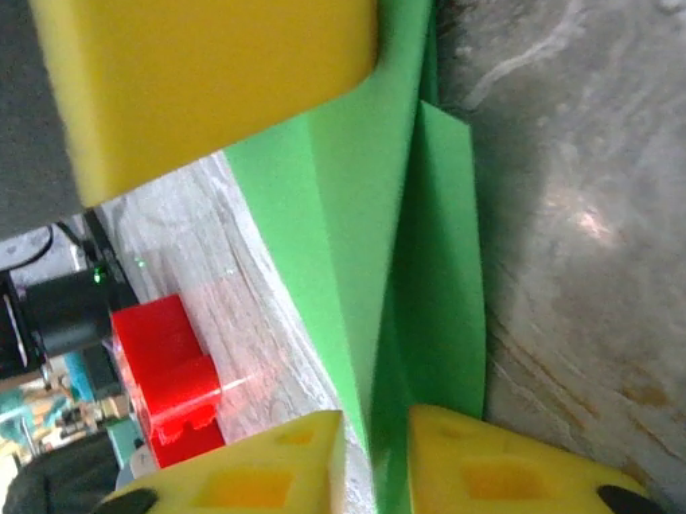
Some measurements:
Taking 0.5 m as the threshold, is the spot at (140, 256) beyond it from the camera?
No
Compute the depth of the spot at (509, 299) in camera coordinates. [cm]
That's 7.3 cm.
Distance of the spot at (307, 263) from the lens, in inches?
I'd estimate 4.7 in.
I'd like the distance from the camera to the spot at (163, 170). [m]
Roughly 0.062 m.
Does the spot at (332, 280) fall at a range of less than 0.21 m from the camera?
Yes
